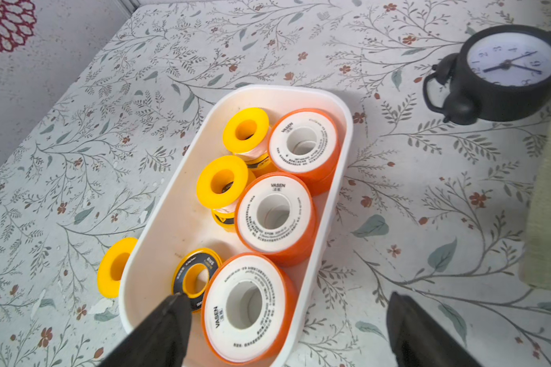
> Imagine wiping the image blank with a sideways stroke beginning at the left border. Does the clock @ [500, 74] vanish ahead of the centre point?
no
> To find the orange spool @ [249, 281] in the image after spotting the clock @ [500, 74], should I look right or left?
left
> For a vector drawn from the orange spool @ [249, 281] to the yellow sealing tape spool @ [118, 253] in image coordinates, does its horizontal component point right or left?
left
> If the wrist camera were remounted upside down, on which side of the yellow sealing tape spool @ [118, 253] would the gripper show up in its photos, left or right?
left
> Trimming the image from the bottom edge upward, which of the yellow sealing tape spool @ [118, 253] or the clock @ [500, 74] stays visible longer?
the clock
